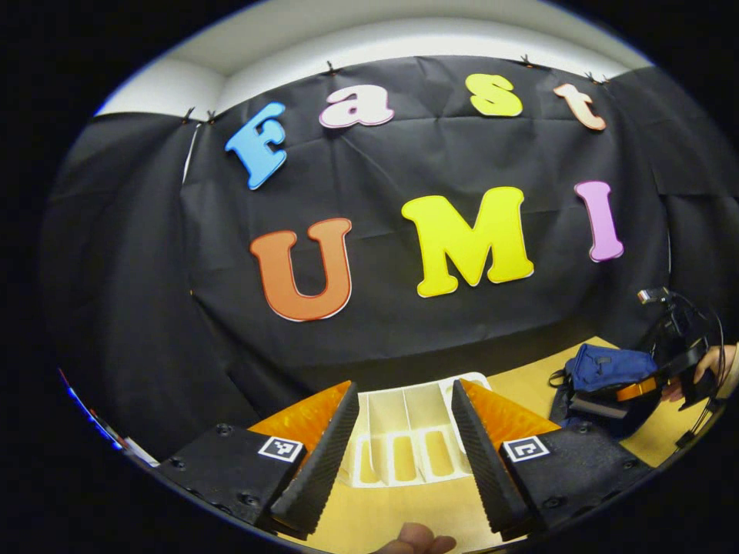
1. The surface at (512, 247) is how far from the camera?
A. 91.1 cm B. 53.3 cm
B.
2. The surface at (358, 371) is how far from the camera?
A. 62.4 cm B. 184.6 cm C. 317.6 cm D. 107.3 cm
A.
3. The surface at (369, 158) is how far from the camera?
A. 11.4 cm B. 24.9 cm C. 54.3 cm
C.
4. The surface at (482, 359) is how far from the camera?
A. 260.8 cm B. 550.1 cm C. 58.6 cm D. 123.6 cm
C.
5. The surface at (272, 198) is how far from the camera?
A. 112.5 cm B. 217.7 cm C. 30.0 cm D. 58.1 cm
D.
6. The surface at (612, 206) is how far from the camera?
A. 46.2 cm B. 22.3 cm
A.
